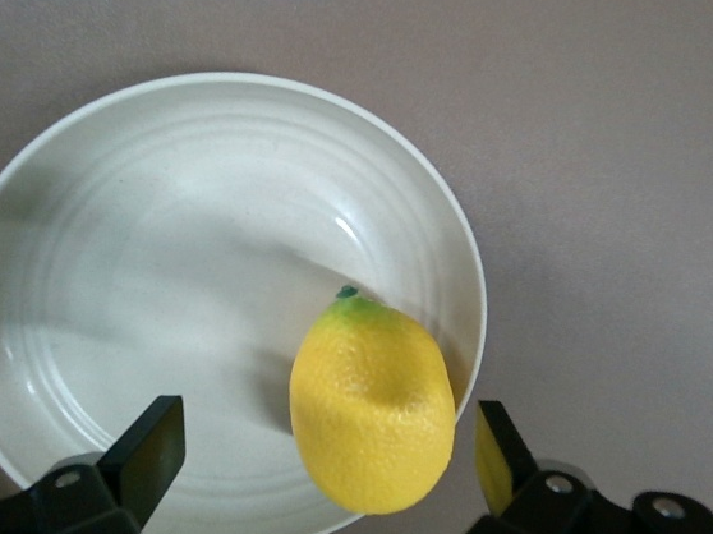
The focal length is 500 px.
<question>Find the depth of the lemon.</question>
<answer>In camera coordinates, the lemon has a depth of 164 millimetres.</answer>
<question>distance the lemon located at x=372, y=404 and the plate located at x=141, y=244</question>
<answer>Taking depth into account, the lemon and the plate are 105 millimetres apart.</answer>
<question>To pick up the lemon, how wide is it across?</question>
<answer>Edge to edge, the lemon spans 65 millimetres.</answer>
